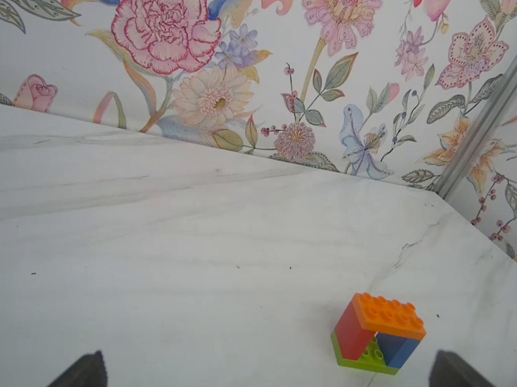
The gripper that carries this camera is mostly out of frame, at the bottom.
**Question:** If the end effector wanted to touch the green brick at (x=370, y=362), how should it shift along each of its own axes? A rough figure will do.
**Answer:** right by 9 centimeters, down by 20 centimeters and forward by 15 centimeters

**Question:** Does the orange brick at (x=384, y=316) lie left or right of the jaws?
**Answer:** right

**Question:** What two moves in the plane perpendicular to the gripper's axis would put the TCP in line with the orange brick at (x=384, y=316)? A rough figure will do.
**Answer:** right by 10 centimeters and down by 15 centimeters

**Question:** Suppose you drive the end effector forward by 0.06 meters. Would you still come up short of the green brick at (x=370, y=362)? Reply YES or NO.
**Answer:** YES

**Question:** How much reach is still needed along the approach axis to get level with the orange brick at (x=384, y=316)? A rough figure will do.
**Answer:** about 16 centimeters

